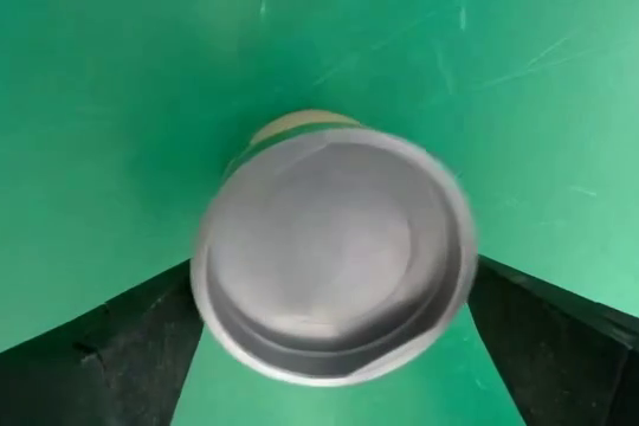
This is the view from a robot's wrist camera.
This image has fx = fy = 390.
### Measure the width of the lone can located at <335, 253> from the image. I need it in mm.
Roughly 64 millimetres

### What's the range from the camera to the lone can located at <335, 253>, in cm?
Roughly 9.8 centimetres

